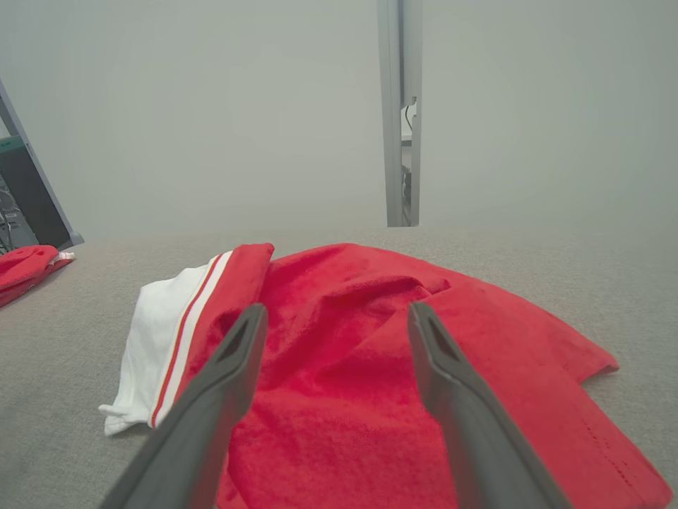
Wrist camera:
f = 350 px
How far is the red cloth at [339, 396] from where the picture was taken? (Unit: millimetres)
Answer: Roughly 209 mm from the viewpoint.
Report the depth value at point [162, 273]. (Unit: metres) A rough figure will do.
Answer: Point [162, 273] sits about 0.41 m away.
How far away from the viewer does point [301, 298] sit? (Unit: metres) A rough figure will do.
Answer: Maybe 0.30 m.
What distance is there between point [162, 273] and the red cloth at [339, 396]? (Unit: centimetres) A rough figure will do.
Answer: Around 30 cm, point to point.
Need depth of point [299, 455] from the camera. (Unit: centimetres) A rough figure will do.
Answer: Somewhere near 18 cm.
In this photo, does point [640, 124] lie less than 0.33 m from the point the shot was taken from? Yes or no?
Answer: no
